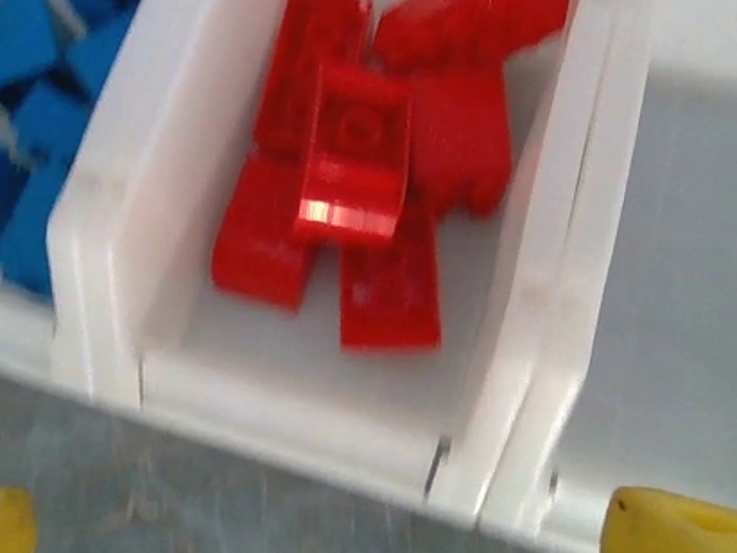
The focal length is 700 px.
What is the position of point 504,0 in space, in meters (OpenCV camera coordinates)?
(0.041, -0.083, 0.212)

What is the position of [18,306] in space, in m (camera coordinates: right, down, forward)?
(-0.109, 0.009, 0.212)

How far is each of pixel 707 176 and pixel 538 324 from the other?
0.13 metres

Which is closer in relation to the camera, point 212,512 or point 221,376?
point 221,376

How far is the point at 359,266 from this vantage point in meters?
0.23

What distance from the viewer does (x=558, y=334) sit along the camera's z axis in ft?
0.55

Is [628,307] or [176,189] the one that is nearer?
[176,189]

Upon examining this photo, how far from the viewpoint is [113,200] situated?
18.2 centimetres

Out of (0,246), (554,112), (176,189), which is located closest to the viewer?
(554,112)

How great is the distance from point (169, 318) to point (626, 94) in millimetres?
153

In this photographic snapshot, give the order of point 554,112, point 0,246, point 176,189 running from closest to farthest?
point 554,112 < point 176,189 < point 0,246

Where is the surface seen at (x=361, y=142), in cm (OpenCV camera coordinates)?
(-0.2, -4.2, 22.0)

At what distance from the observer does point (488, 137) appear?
229 millimetres

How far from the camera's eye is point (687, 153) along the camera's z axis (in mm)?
259

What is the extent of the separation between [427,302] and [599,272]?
2.58 inches

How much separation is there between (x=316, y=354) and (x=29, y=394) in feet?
0.35

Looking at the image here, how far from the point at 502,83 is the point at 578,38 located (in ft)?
0.16

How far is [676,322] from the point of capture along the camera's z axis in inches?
9.61

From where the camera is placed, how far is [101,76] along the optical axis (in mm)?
244

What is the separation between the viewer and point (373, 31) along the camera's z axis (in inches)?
10.36

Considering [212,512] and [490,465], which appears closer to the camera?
[490,465]

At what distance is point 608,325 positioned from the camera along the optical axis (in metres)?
0.24

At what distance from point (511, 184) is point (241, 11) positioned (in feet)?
0.34
